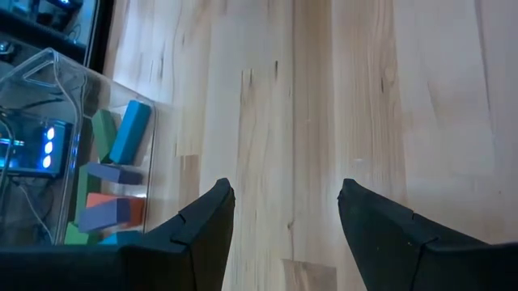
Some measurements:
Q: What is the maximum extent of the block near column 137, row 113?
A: approx. 3.0 in
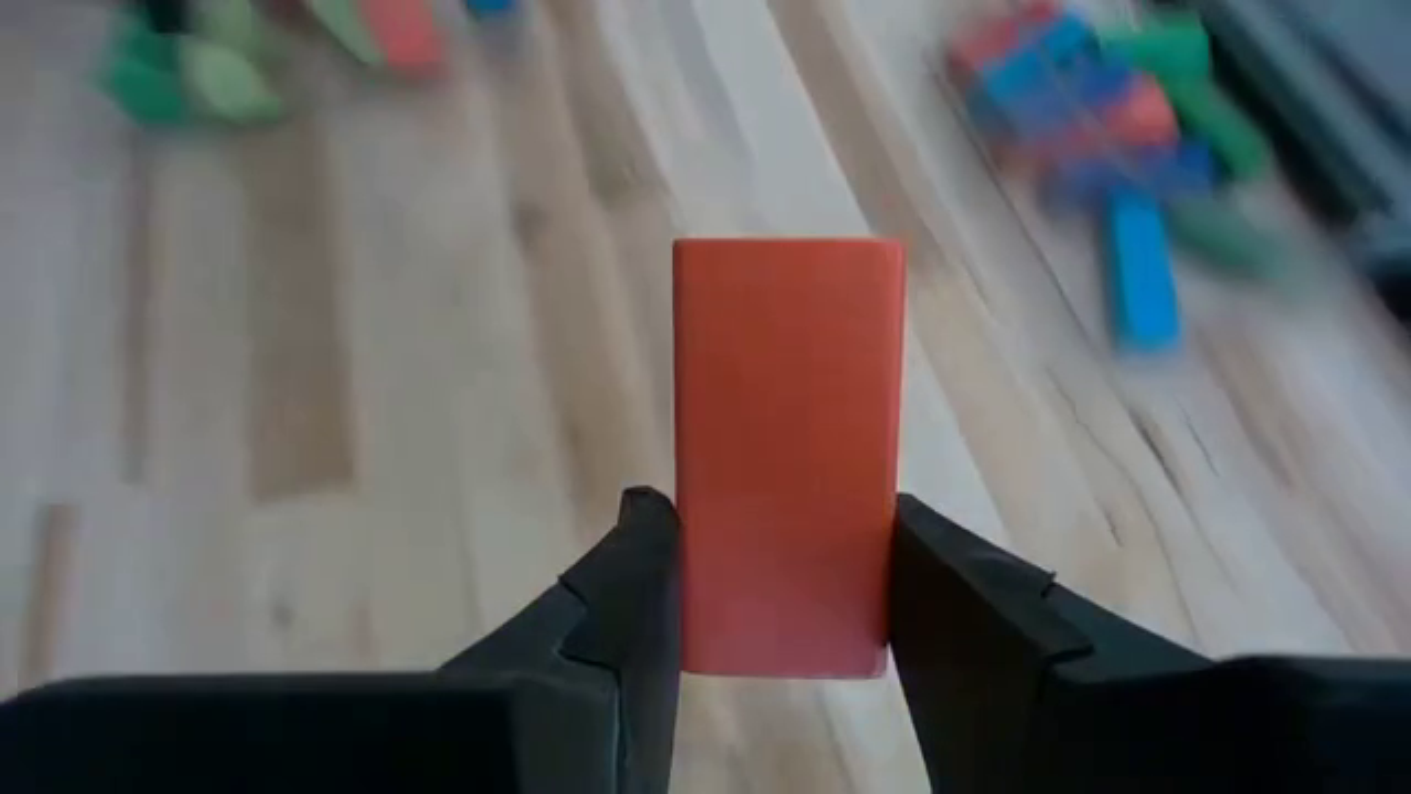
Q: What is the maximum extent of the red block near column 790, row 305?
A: approx. 2.3 in
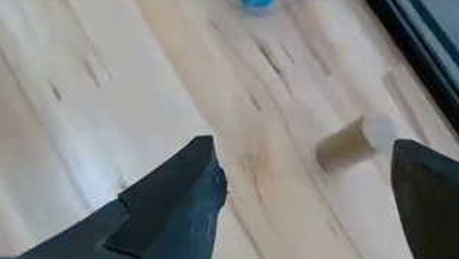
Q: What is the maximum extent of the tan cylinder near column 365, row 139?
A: approx. 2.5 in
